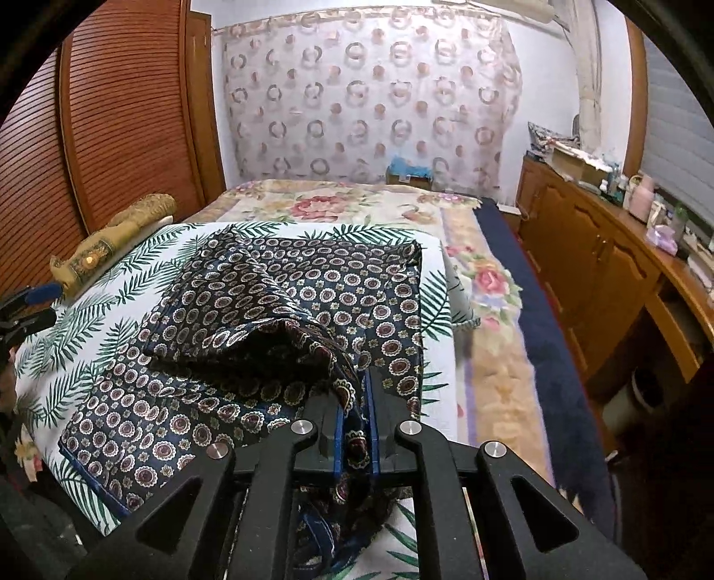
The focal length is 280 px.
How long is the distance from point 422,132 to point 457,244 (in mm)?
1212

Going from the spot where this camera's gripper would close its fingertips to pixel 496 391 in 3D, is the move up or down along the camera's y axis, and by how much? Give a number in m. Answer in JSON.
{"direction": "down", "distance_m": 0.129}

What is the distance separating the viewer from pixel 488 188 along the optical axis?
179.0cm

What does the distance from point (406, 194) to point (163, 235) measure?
3.645 feet

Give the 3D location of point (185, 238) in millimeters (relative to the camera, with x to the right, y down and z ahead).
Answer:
(-298, -120, 412)

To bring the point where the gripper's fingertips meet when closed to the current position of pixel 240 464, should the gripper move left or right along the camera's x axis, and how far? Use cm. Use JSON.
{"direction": "left", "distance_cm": 3.4}

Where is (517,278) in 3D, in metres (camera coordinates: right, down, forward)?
(0.523, -0.092, 0.787)

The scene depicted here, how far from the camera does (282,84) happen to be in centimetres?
147.0

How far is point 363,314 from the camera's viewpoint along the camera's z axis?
0.780 ft

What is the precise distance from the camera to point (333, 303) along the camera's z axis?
251 mm

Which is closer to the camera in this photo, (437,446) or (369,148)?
(437,446)

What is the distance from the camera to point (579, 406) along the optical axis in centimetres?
43.4

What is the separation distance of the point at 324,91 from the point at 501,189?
150.5 cm

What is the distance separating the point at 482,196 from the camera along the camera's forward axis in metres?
1.836

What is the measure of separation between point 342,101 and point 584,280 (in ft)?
6.083

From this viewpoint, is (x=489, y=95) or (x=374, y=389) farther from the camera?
(x=489, y=95)

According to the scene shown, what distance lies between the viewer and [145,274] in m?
0.333

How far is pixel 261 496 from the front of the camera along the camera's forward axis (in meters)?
0.051

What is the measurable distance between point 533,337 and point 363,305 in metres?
0.554

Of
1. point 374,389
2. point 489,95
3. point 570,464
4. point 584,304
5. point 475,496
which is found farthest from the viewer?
point 489,95

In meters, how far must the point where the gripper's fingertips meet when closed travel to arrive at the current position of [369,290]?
0.142

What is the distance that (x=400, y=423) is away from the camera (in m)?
0.080

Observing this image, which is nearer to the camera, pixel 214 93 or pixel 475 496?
pixel 475 496

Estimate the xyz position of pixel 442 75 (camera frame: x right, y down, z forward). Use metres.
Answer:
(0.582, -1.550, 1.309)

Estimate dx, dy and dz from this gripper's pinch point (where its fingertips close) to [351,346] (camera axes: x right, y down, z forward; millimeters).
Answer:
(-4, -6, 84)

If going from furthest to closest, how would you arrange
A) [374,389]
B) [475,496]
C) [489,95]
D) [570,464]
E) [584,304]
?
[489,95], [584,304], [570,464], [374,389], [475,496]

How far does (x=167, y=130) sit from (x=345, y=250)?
3.813 ft
